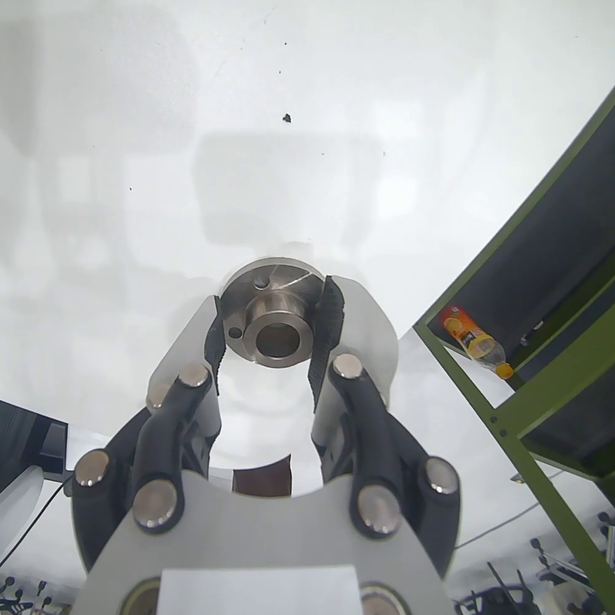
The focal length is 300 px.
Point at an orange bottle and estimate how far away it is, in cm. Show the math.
Location: (472, 339)
Edges: (442, 311), (510, 375)
Span in pixels = sqrt((510 - 442)^2 + (375 - 311)^2) = 93 px
Physical span: about 20.8 cm
Depth = focal length * physical span / span in pixels = 300 * 20.8 / 93 = 67.1 cm
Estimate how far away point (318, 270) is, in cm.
13.1
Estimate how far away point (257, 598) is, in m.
0.045
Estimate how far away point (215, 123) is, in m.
0.103
